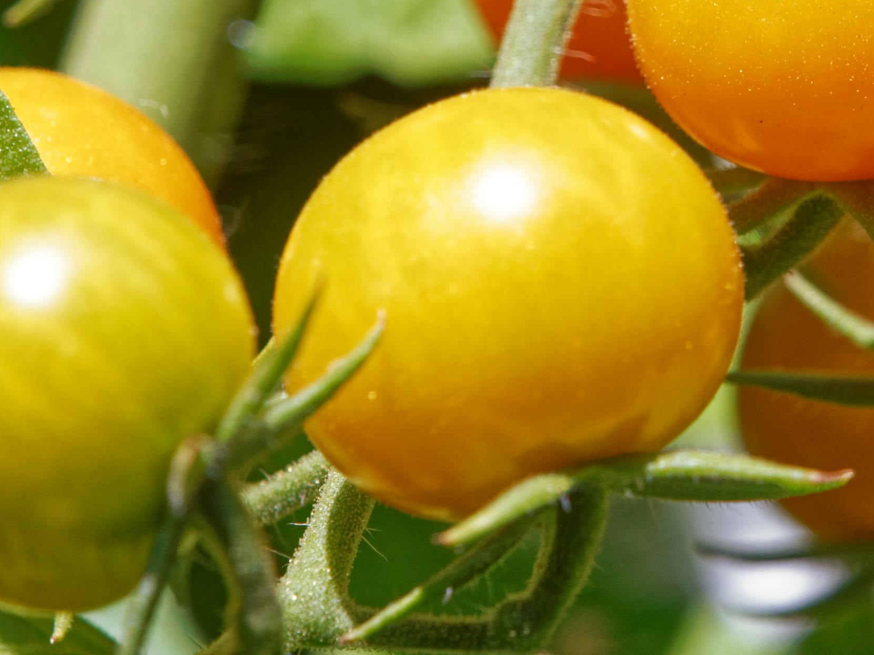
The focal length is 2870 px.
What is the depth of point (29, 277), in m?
0.142
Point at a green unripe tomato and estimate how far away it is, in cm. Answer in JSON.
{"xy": [41, 383], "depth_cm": 14.1}
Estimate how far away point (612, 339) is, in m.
0.154
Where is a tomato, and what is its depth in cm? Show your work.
Position in the image: (510, 296)
Edges: (290, 381), (722, 214)
Size in pixels = sqrt((722 - 290)**2 + (381 - 214)**2) = 463 px
True size ~ 2.5 cm
Depth = focal length * true size / size in pixels = 2870 * 2.5 / 463 = 15.5 cm
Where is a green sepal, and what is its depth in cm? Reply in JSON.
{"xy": [848, 387], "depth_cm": 18.6}
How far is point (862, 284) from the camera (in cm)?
21.6
